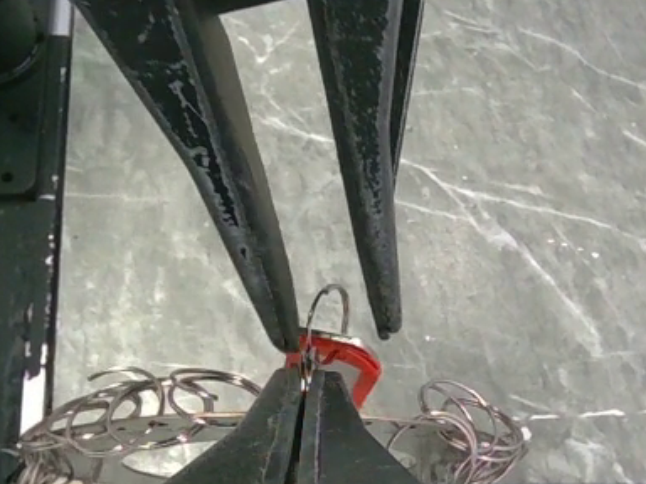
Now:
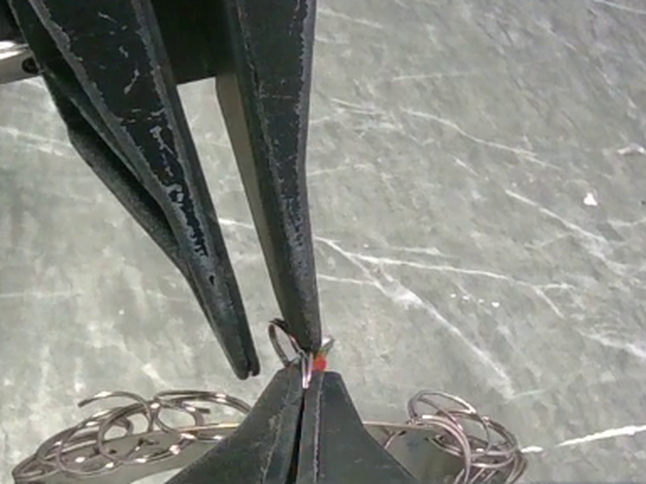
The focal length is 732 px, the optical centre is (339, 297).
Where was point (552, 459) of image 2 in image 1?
[633, 426]
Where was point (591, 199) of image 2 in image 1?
out of view
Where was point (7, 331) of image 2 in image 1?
[93, 233]
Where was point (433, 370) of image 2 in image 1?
[519, 318]
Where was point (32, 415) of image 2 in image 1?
[112, 321]
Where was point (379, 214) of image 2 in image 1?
[482, 144]
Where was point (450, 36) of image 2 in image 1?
out of view
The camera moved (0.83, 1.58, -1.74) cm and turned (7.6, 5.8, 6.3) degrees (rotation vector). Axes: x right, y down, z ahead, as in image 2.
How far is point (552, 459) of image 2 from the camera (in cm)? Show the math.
Same point in image 1: (633, 426)
Lens distortion: small
With the camera's turn undone = (633, 426) rotated by (-7.6, -5.8, -6.3) degrees = (575, 493)
Parallax in y = 493 − 459 = 34 px
Pixels from centre = 493 − 297 = 196 px
Depth = (focal length × move down − pixels from centre × move ahead) ÷ parallax = (732 × 1.58 − 196 × (-1.74)) ÷ 34 = (1156.56 − (-341.04)) ÷ 34 = 1497.6 ÷ 34 = 44.0 cm
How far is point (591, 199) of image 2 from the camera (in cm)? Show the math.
Same point in image 1: out of view, so can't triangulate
Depth ≈ 56.2 cm
